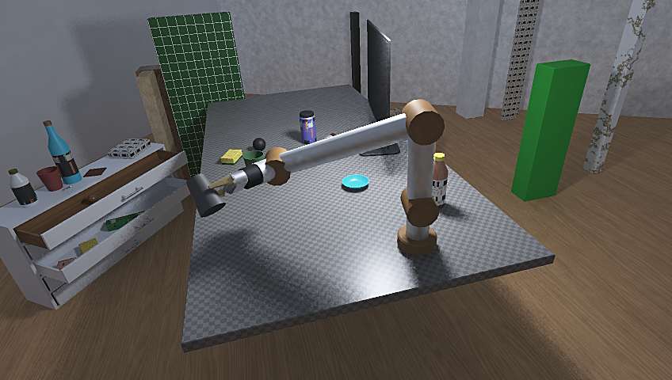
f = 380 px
Question: Distance of the cup seen at x=204, y=195 from the lens? In m, please. Roughly is fine.
Answer: 0.9

Question: camera to the bottle seen at x=439, y=180 distance pls
In m, please. Roughly is fine.
Answer: 1.1

Question: Which has the larger depth value, the point at x=369, y=243 or the sponge seen at x=231, y=157?
Answer: sponge seen at x=231, y=157

Question: Find the depth of the point at x=259, y=378. In m, please. Roughly is fine.
Answer: 1.4

Question: What's the camera depth reading for the monitor seen at x=379, y=81? In m, please. Roughly is fine.
Answer: 1.4

Question: please estimate depth for the point at x=530, y=197
In m, please. Roughly is fine.
Answer: 2.3

Question: Compute the norm of the vector from the bottle seen at x=439, y=180 to the sponge seen at x=231, y=157. In m, please. Roughly is fine.
Answer: 0.8

Question: Which one's nearer, the point at x=402, y=240 or the point at x=556, y=165?
Answer: point at x=402, y=240

